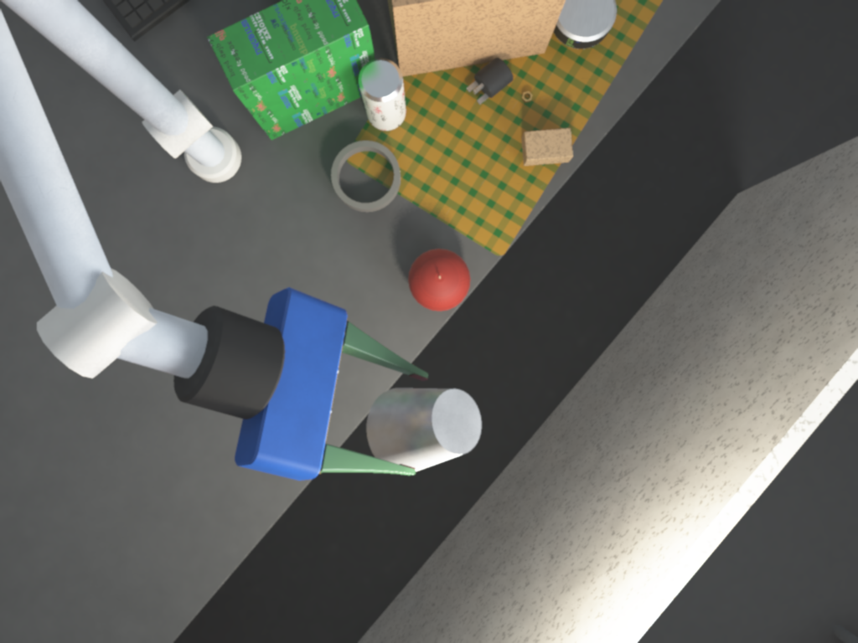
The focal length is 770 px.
[request] Distance between the cup at (422, 425) and the can at (383, 94) please
Answer in mm. Use a full sentence.
[reply] The real-world distance between the cup at (422, 425) and the can at (383, 94) is approximately 452 millimeters.
[request] Tell me how far into the scene the can at (383, 94) sits, measured from the camera. Answer in mm. Use a full sentence.
[reply] The camera's distance to the can at (383, 94) comes out to 924 millimeters.
[request] The cup at (422, 425) — depth (mm)? Use a full sentence.
[reply] From the viewpoint of this photo, the cup at (422, 425) is 656 millimeters away.
[request] Judging by depth only, is the spot at (631, 422) nearer to the viewer than the box at (546, 146)? Answer yes or no.
[reply] No.
[request] Let me know the depth of the spot at (472, 200). Answer in mm. Use a full sentence.
[reply] The z-distance from the camera to the spot at (472, 200) is 1056 millimeters.
[request] Could you estimate how far the spot at (351, 403) is from the camera (mm)? Use a full sentence.
[reply] The z-distance from the camera to the spot at (351, 403) is 1049 millimeters.
[request] More than 430 millimeters between the camera and the spot at (826, 286)? Answer yes or no.
[reply] Yes.
[request] Where along the depth axis is the spot at (112, 602), counting from the camera (mm)? Use a full sentence.
[reply] From where the picture was taken, the spot at (112, 602) is about 1042 millimeters away.
